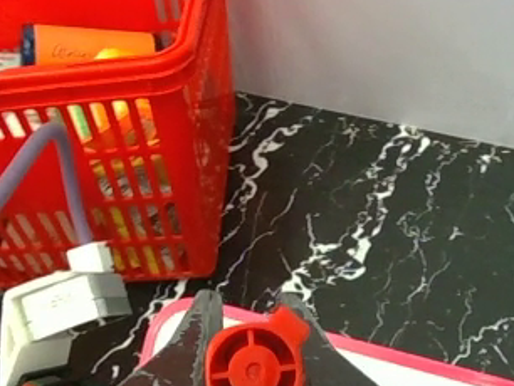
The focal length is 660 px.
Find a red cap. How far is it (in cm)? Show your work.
Position in the image: (252, 371)
Edges: (205, 365), (301, 365)
Span in the image = 301 - 205 = 96 px
Actual span ≈ 1.4 cm
Distance from the camera = focal length · actual span / span in the image = 660 · 1.4 / 96 = 9.6 cm
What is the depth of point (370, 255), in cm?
57.6
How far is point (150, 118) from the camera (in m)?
0.45
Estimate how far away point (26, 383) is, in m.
0.31
